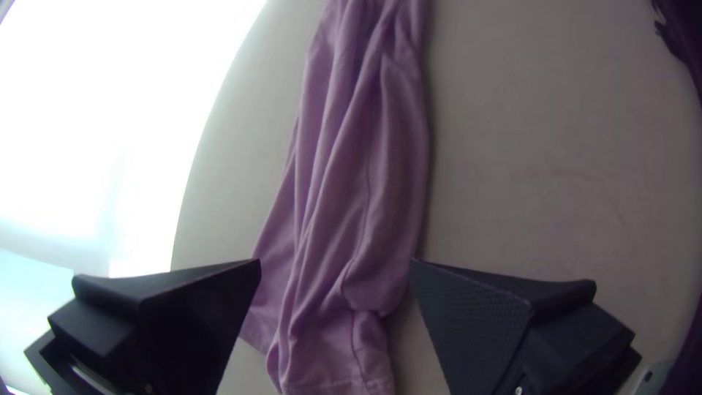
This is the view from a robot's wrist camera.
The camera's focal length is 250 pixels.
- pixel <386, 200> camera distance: 158 millimetres
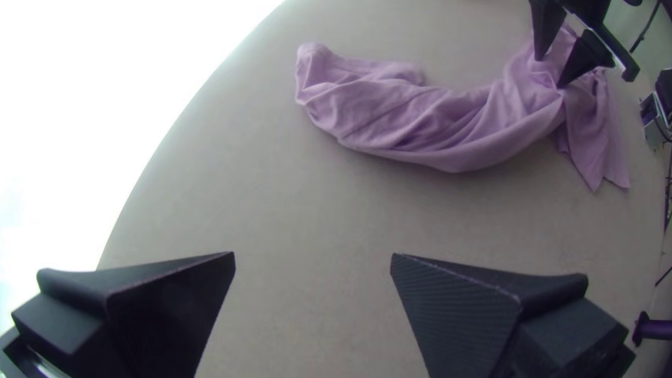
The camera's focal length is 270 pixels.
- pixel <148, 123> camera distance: 299 millimetres
